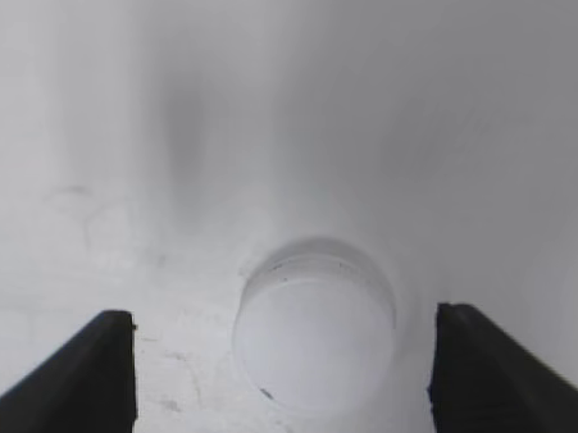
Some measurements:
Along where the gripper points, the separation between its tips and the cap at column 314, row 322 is 32 millimetres.
